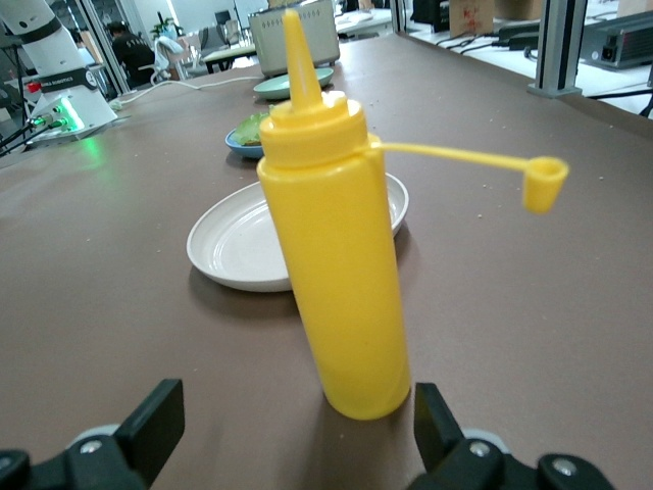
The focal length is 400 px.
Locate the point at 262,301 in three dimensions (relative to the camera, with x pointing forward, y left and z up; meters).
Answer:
(0.295, 0.049, -0.041)

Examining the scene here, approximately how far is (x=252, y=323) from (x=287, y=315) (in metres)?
0.025

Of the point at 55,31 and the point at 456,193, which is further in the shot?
the point at 55,31

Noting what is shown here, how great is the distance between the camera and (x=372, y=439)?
0.618ft

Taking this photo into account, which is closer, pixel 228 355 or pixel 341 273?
pixel 341 273

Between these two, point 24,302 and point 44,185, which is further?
point 44,185

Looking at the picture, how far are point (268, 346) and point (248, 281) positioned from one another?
0.157 ft

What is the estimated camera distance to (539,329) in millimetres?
224

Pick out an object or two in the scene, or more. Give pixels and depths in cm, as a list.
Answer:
- bottle (337,265): 14.4 cm

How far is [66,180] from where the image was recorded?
69.0cm

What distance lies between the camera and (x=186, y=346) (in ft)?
0.884

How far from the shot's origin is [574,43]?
0.543 metres

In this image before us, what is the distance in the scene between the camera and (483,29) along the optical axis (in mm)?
1188

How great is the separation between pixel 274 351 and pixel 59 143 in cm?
103.4

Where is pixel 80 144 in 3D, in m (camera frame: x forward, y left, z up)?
(0.926, 0.589, 0.242)

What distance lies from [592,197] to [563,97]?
1.012ft

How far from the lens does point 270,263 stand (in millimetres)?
325

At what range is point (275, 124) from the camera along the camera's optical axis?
0.418ft
